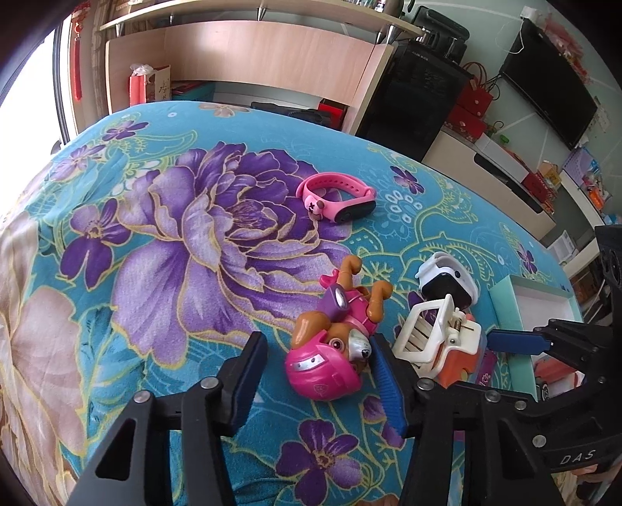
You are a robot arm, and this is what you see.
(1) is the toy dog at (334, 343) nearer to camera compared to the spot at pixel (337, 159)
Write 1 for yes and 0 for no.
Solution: 1
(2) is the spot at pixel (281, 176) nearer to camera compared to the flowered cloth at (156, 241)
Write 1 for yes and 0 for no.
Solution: 0
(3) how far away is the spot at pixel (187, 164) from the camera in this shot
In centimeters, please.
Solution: It's 17.8 cm away.
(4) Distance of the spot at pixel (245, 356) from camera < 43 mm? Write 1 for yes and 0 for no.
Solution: 0
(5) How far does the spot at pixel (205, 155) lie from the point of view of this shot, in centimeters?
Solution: Approximately 18.9 cm.
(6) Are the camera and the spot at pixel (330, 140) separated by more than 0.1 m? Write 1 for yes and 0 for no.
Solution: 1
